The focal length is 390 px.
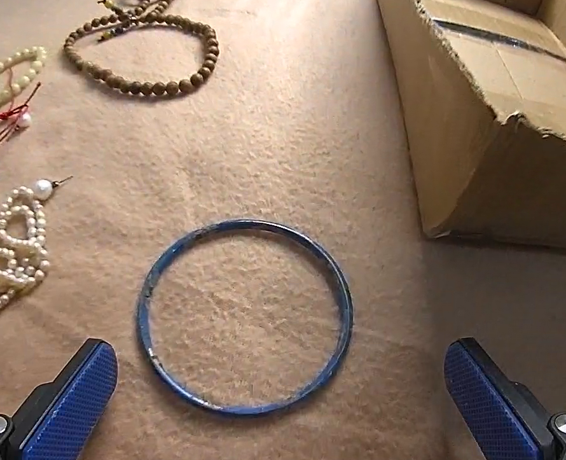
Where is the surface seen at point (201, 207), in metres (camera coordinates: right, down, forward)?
(-0.031, -0.009, 0.147)

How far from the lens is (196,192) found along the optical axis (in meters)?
0.15

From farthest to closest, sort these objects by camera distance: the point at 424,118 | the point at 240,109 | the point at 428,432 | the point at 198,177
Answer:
1. the point at 240,109
2. the point at 198,177
3. the point at 424,118
4. the point at 428,432

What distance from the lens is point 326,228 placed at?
0.471ft

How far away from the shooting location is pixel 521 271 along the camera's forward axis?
0.14 metres

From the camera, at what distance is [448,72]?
0.326ft

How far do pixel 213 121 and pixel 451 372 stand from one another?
0.14m

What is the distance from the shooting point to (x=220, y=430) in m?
0.11

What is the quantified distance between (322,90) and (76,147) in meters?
0.12

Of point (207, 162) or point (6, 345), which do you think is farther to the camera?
point (207, 162)

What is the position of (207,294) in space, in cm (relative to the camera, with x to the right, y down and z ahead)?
(-2.6, 2.2, 13.0)

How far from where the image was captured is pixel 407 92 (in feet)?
0.51

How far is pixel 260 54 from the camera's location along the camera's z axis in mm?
200

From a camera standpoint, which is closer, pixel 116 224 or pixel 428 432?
pixel 428 432

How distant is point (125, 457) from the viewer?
0.330ft

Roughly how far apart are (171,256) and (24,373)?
0.07 metres

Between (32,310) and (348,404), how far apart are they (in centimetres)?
11.8

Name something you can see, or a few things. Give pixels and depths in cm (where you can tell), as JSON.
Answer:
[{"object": "cardboard box", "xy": [530, 72], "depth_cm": 20.3}, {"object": "blue bangle", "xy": [245, 317]}]
